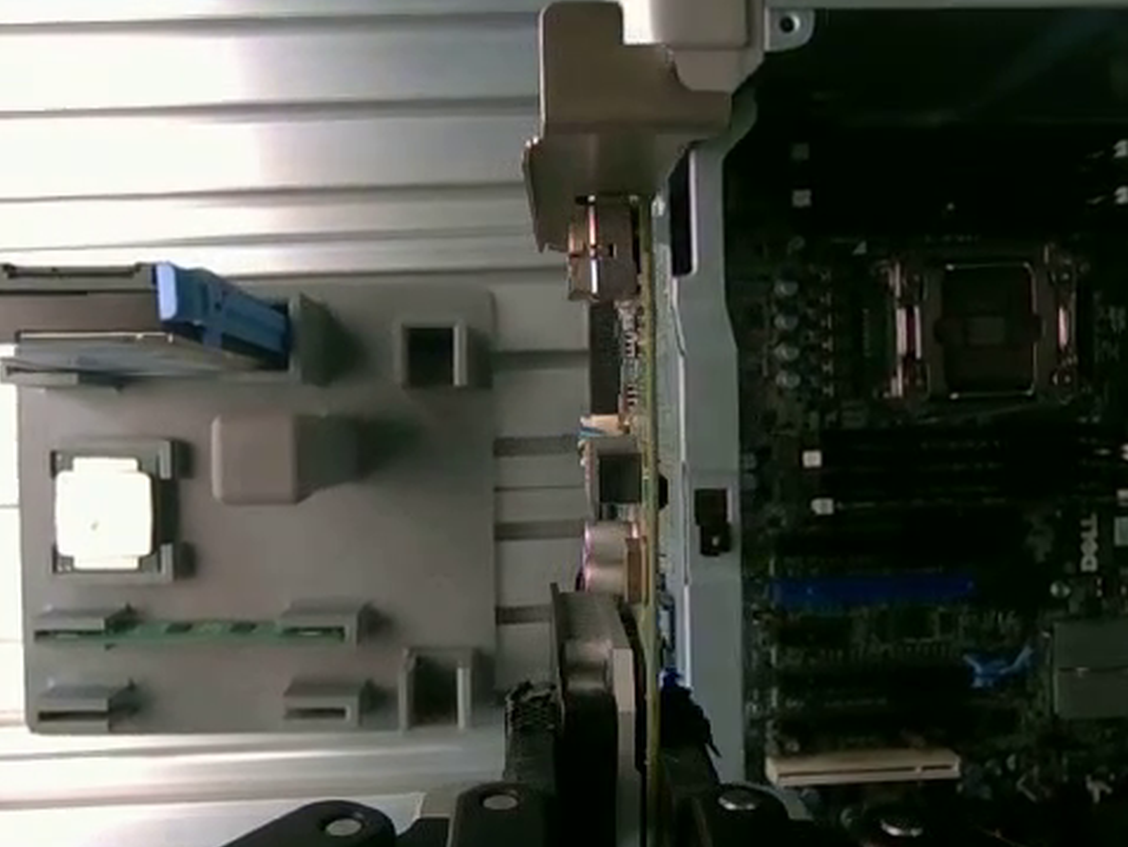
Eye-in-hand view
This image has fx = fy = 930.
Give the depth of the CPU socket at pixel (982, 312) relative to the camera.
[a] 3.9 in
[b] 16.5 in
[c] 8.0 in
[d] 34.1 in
[b] 16.5 in
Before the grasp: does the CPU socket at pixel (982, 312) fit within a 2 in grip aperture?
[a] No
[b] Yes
[a] No
